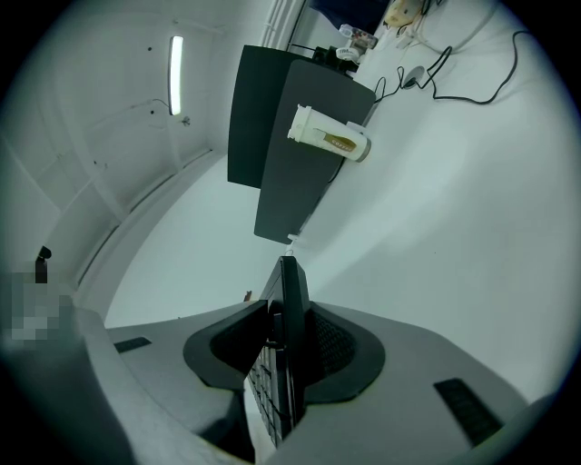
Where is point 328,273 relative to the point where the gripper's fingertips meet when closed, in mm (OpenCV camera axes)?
(102, 45, 211)

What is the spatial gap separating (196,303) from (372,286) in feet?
5.24

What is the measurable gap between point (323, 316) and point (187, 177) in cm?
320.7

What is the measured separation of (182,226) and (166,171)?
5.864 feet

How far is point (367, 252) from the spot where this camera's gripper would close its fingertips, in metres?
0.17

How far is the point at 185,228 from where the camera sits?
160.5 centimetres

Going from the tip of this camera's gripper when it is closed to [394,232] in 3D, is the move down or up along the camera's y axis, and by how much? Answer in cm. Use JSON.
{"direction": "up", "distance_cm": 5.4}

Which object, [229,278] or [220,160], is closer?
[229,278]

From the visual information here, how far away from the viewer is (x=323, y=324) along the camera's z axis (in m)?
0.08

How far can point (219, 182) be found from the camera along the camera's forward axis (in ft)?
7.47

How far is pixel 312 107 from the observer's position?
0.29m

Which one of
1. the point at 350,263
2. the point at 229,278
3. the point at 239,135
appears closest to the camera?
the point at 350,263

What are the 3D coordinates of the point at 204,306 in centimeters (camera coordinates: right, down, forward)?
(-86.1, 74.6, 117.5)

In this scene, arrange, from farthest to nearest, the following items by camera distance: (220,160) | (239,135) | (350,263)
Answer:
(220,160) > (239,135) > (350,263)

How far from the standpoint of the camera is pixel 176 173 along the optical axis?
228.1cm

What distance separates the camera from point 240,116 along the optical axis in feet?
1.39

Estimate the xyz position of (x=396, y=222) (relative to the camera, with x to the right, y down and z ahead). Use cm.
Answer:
(14.8, -1.5, 16.2)

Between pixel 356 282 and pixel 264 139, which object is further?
pixel 264 139

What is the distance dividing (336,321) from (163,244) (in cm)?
210.5

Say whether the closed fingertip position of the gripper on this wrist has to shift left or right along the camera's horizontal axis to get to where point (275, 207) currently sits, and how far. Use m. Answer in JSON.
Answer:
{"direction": "left", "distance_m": 0.055}

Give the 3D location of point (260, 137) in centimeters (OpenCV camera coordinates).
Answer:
(-11.6, -39.5, 49.1)

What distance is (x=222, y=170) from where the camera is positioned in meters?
2.52

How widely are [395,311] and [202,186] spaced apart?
276.2cm

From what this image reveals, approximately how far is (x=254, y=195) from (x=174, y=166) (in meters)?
2.04

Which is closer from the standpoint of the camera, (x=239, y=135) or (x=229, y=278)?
(x=239, y=135)

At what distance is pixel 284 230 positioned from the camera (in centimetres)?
74.5

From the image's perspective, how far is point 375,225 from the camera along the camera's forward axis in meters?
0.21
